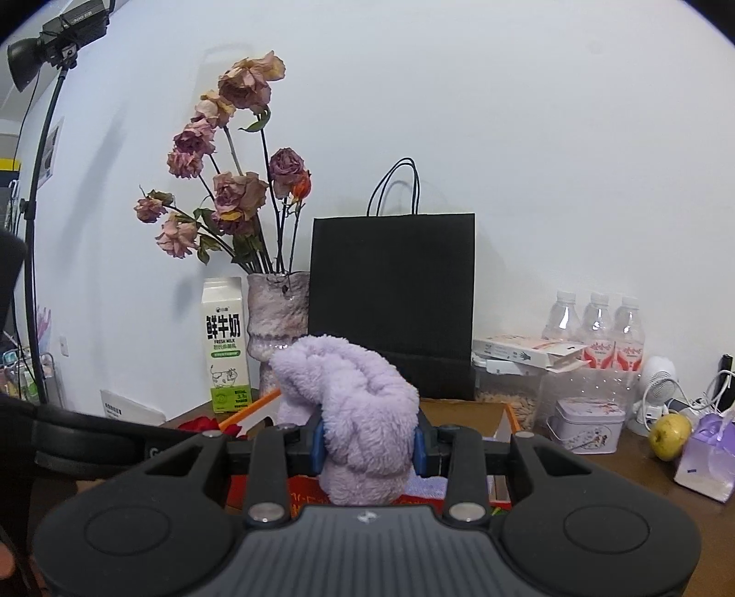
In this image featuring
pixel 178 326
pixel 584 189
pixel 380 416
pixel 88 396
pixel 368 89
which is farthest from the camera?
pixel 88 396

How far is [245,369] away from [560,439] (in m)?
0.514

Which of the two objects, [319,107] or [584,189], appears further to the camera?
[319,107]

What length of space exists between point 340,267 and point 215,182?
233 mm

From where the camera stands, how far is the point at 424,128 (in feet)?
1.737

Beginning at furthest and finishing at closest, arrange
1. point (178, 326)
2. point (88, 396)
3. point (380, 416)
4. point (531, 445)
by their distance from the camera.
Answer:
1. point (88, 396)
2. point (178, 326)
3. point (380, 416)
4. point (531, 445)

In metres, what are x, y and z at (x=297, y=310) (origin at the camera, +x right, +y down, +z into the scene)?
(-0.114, -0.034, 0.545)

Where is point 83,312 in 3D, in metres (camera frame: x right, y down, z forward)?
(-1.074, -0.072, 0.956)

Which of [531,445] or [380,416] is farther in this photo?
[380,416]

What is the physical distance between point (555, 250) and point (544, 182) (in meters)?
0.118

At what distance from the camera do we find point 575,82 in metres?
0.415

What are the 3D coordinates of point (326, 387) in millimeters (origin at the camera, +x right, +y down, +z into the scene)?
(-16, 21, 128)

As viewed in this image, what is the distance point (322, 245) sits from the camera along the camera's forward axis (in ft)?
1.682

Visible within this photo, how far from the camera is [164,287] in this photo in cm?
78.3

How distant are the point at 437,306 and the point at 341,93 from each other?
47.6cm

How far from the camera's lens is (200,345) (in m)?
0.766

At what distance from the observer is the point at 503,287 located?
538mm

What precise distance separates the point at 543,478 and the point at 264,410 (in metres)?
0.419

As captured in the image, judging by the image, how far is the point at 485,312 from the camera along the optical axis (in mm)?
554

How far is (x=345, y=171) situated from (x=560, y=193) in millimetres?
388

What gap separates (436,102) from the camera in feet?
1.678

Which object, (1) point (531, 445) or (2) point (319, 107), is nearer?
(1) point (531, 445)

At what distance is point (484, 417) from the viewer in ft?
1.465
